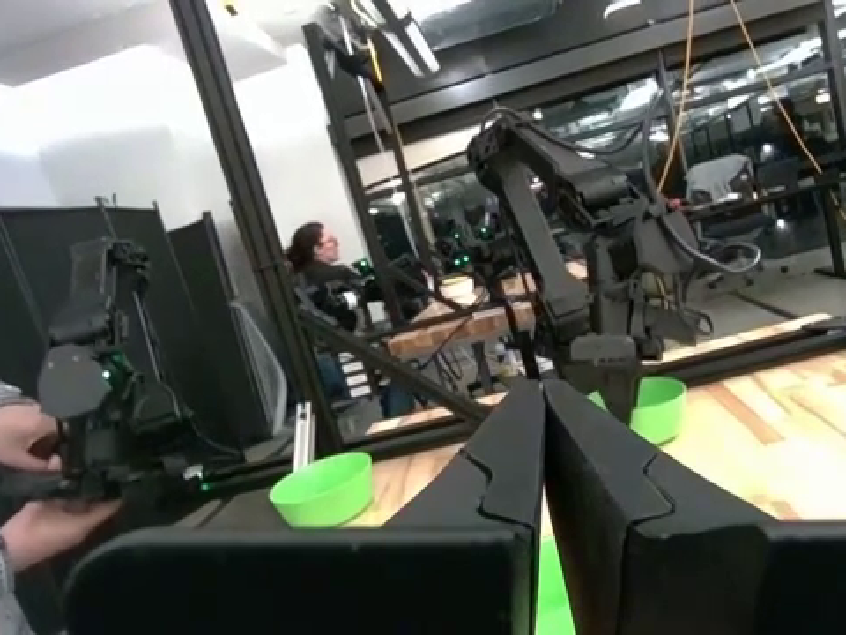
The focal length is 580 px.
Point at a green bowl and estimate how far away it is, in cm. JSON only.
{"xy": [325, 493], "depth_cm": 60.8}
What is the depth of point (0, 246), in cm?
229.4
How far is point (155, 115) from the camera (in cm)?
342.0
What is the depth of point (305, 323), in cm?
76.7
